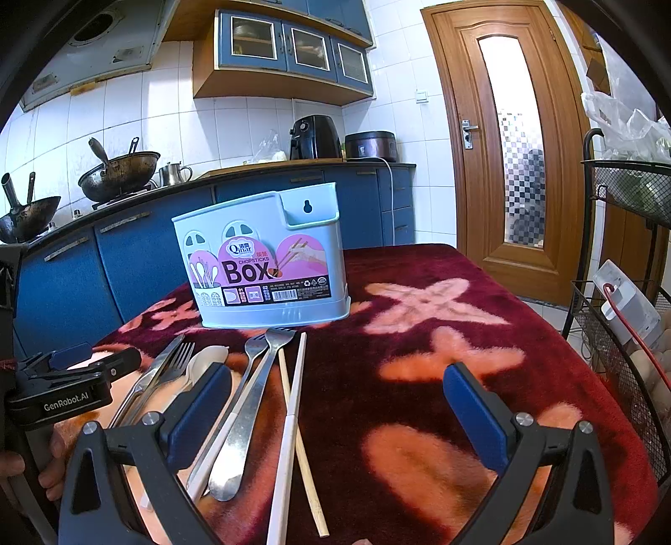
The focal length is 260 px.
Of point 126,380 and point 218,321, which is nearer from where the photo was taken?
point 126,380

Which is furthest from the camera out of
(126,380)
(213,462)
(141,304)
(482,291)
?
(141,304)

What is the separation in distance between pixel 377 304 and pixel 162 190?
25.17 inches

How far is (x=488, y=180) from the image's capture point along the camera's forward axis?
3.812ft

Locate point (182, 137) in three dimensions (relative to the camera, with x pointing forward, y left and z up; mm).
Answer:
(907, 735, 738)

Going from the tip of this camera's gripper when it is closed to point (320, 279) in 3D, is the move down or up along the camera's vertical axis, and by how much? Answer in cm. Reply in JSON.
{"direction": "up", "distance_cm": 4.8}

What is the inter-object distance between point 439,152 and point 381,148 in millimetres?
358

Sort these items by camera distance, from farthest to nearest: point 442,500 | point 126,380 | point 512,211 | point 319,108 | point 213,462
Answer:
point 319,108
point 512,211
point 126,380
point 213,462
point 442,500

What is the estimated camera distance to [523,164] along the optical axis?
3.243 feet

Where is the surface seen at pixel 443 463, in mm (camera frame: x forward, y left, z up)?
(101, -54, -87)

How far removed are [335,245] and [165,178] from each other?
40.60 inches

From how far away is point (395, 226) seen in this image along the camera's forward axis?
1419 mm

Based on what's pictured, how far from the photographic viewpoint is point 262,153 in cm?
104.4

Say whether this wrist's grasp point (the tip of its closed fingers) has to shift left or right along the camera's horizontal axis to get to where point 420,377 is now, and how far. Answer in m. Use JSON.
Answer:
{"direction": "right", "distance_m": 0.057}

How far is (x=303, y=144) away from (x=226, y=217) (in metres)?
1.111

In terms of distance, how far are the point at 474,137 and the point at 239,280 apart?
1485 mm

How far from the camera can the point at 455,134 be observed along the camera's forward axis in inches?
45.96

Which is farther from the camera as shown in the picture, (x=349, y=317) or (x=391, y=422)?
(x=349, y=317)

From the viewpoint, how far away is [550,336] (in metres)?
0.168

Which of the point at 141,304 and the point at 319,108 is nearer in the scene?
the point at 141,304

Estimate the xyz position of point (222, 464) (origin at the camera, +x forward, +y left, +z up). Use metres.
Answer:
(0.111, 0.065, -0.098)

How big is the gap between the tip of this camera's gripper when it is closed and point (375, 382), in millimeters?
52

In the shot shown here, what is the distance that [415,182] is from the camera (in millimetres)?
1480

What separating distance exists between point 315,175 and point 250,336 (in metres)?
0.850

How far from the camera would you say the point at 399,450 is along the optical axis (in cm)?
11.4

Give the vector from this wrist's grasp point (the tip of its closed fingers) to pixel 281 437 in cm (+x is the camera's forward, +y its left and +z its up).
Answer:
(0.3, 3.3, -5.0)

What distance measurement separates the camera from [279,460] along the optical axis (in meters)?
0.110
